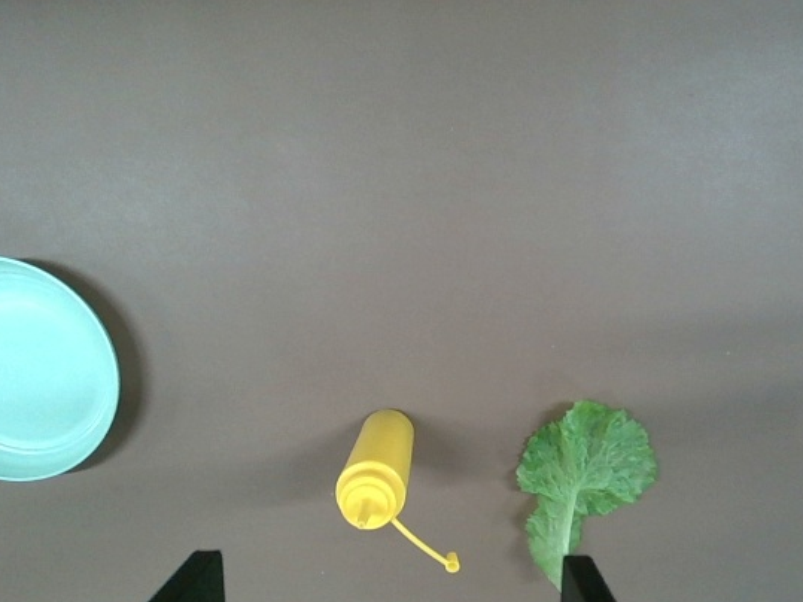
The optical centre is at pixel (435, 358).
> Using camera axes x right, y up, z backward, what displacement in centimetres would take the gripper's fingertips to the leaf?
14.6, -3.4, -34.5
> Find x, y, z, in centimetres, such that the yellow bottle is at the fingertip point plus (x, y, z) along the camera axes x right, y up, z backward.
-2.9, -1.9, -21.6
